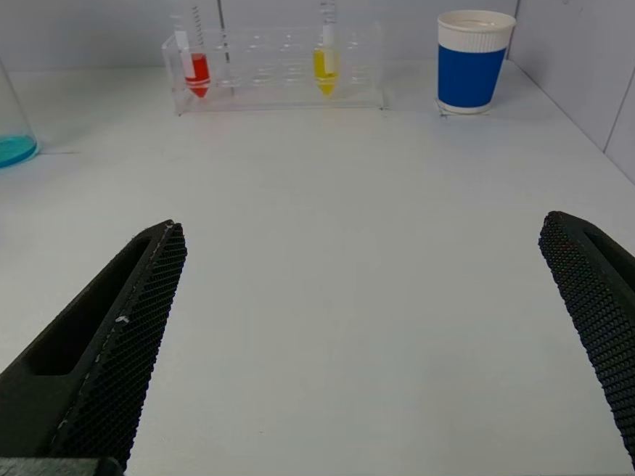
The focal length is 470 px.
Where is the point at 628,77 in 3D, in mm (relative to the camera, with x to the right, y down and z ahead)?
(267, -138, 402)

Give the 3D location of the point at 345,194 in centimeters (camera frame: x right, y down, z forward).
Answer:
(2.4, -3.6, 39.5)

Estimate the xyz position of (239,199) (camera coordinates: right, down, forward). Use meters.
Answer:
(-0.065, -0.031, 0.395)

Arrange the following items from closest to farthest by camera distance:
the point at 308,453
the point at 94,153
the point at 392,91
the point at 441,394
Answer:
the point at 308,453
the point at 441,394
the point at 94,153
the point at 392,91

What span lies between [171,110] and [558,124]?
0.42 m

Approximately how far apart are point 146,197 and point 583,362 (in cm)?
34.2

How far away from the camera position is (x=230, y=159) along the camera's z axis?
1.481 ft

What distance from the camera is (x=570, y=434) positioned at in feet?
0.71

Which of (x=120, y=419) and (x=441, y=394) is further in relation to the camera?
(x=441, y=394)

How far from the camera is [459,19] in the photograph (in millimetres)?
509

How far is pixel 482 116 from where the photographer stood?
511 millimetres

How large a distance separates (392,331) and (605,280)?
0.611 feet

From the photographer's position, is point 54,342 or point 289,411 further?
point 289,411

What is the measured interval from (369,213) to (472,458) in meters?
0.20

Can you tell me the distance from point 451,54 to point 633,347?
1.496 feet

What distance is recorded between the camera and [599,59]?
444mm

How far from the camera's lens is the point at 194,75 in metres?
0.53

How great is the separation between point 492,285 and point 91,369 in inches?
10.61

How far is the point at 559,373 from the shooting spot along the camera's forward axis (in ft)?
0.80

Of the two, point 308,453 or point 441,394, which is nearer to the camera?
point 308,453

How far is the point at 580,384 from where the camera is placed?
23.9cm

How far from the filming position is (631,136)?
0.40 metres

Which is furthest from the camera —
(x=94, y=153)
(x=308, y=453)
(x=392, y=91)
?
(x=392, y=91)
